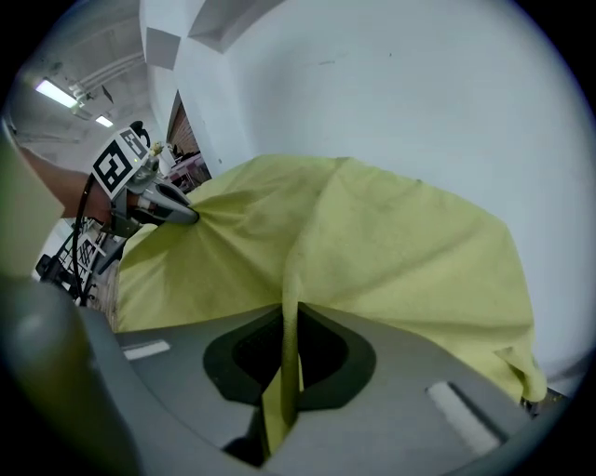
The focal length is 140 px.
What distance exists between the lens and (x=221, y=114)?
0.560 meters

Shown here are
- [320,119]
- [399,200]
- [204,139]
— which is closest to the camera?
[399,200]

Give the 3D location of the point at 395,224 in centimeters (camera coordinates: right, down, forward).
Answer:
(13.8, -1.5, 17.4)

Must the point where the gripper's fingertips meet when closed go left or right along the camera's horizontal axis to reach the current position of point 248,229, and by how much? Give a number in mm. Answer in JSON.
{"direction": "left", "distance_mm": 65}

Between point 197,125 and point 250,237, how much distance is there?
3.063ft

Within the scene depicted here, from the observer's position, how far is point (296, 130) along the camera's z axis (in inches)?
18.65

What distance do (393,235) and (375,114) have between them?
0.344 m

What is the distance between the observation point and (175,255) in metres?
0.191

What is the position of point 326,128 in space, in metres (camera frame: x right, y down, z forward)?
(0.096, -0.352, 0.394)

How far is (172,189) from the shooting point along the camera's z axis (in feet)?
0.699

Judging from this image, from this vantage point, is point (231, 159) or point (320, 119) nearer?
point (320, 119)

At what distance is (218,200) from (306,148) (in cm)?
42.5

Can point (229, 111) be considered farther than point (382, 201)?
Yes

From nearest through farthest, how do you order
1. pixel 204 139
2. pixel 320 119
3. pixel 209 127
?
pixel 320 119 → pixel 209 127 → pixel 204 139

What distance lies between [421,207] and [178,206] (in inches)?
15.66

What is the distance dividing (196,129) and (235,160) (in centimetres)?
36.8

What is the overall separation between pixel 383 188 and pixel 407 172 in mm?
192

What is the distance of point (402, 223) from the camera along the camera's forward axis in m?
0.173

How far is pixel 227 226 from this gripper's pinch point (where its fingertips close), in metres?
0.163

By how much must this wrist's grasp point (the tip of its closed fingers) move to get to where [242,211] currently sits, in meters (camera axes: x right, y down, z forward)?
(-0.086, -0.093, 0.120)

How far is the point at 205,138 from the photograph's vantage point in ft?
2.070

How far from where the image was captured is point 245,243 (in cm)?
18.3

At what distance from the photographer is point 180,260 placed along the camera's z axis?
7.22 inches

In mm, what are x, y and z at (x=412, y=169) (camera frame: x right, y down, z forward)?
(309, -177, 296)

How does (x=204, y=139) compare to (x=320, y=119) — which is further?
(x=204, y=139)

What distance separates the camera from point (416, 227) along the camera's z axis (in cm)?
16.6
